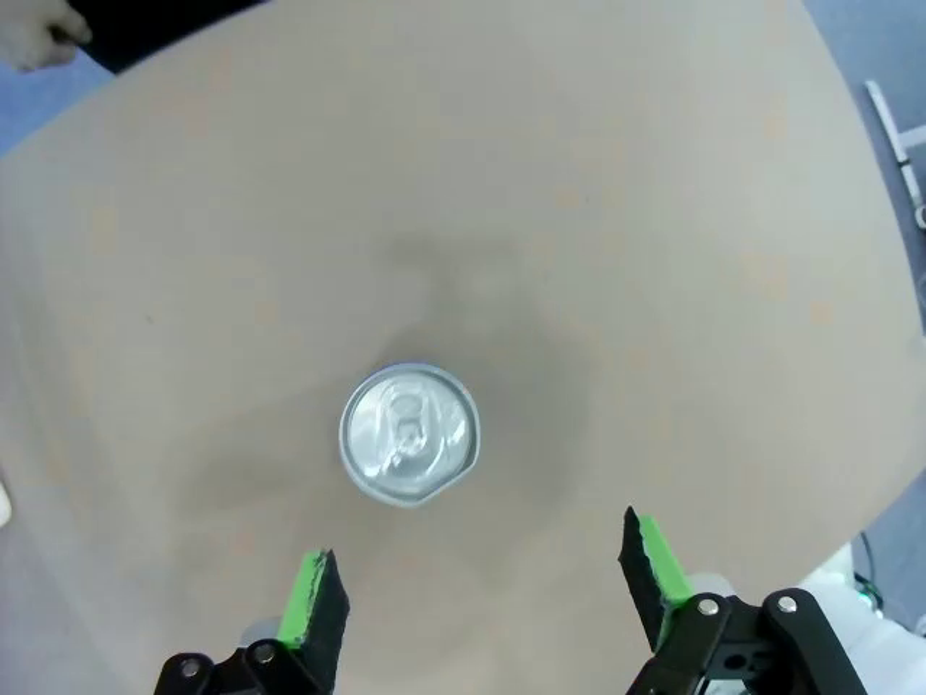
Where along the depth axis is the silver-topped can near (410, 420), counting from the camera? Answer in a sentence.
The z-distance from the camera to the silver-topped can near (410, 420) is 18.8 centimetres.

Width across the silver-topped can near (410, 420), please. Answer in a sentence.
To fit around the silver-topped can near (410, 420), the fingers should spread 5.3 centimetres.

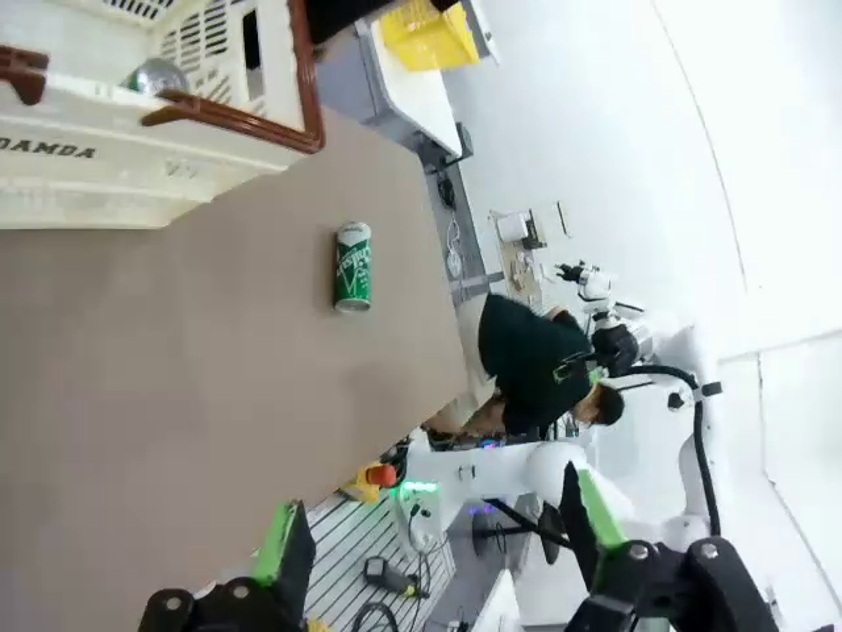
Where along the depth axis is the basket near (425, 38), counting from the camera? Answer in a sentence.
The z-distance from the camera to the basket near (425, 38) is 109.1 centimetres.

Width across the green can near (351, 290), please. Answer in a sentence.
To fit around the green can near (351, 290), the fingers should spread 4.7 centimetres.

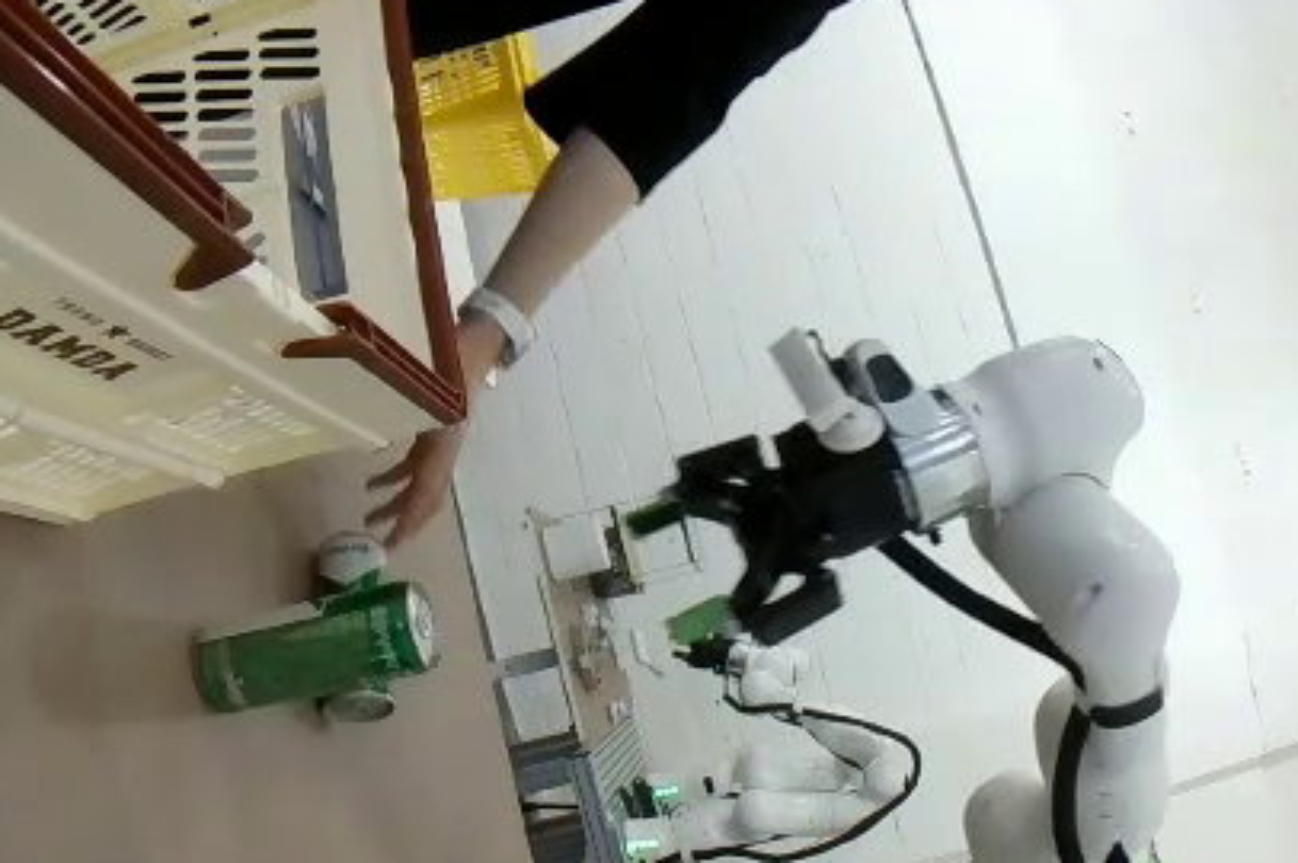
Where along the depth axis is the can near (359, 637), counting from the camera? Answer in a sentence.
The z-distance from the camera to the can near (359, 637) is 58.0 centimetres.

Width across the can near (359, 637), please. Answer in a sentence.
To fit around the can near (359, 637), the fingers should spread 4.9 centimetres.

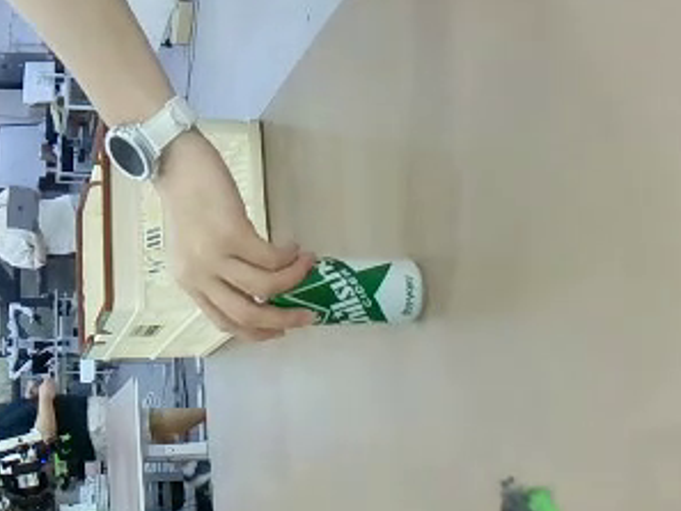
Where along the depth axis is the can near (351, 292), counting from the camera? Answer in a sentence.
The z-distance from the camera to the can near (351, 292) is 64.1 centimetres.

